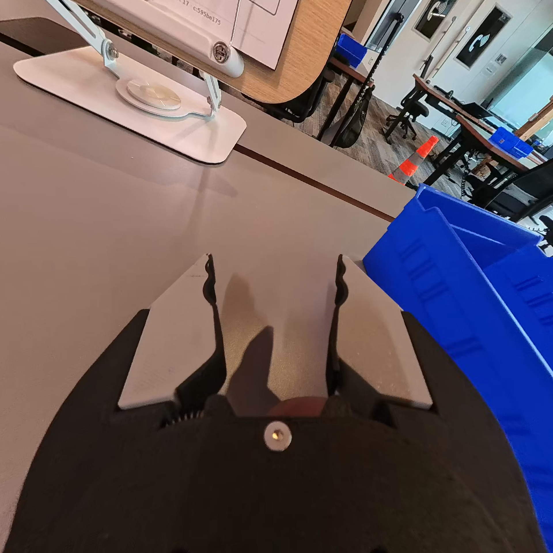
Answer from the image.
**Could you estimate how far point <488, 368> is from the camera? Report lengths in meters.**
Around 0.148 m.

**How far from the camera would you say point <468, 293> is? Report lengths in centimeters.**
That's 16.4 cm.

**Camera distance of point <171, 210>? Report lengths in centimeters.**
The depth is 21.7 cm.

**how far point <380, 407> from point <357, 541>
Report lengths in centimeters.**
I get 2.9 cm.

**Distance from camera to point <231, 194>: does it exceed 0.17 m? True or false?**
True.

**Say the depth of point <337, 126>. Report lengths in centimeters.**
Point <337, 126> sits about 203.3 cm away.

